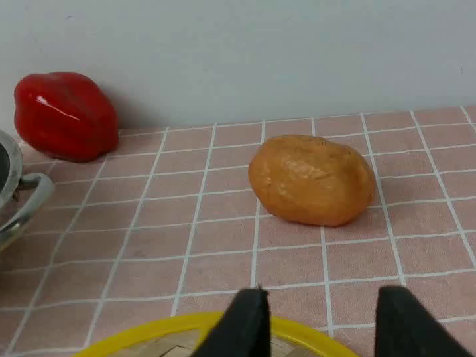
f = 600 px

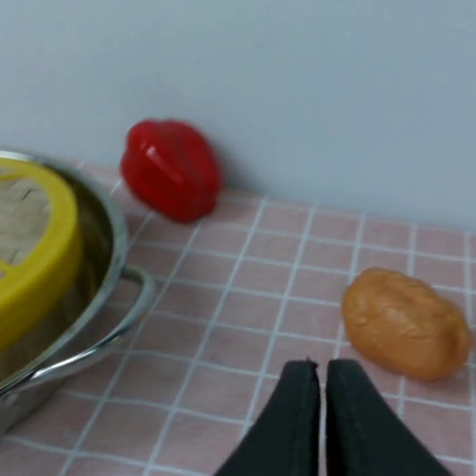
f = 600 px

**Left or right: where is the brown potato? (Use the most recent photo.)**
right

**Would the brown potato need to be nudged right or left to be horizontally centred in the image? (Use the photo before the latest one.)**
left

